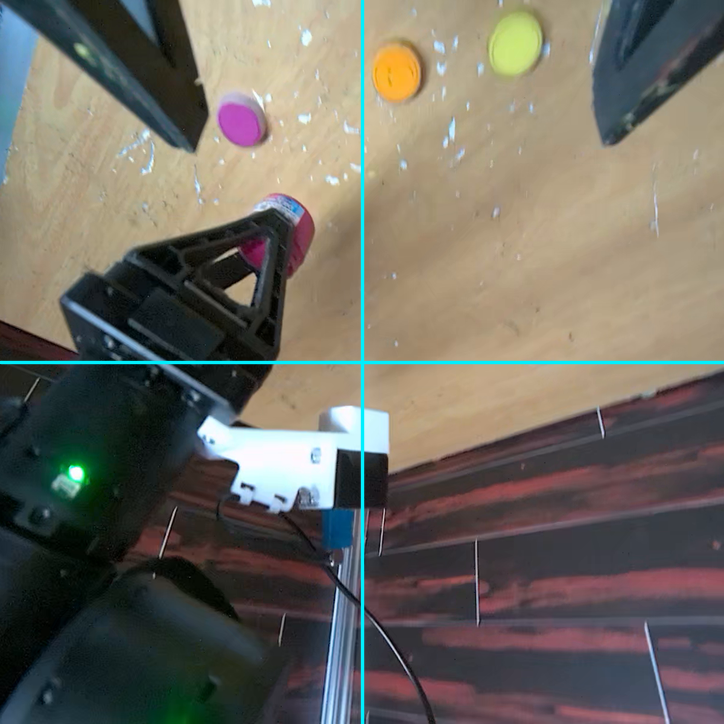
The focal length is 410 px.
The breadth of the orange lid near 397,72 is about 1.3 inches.
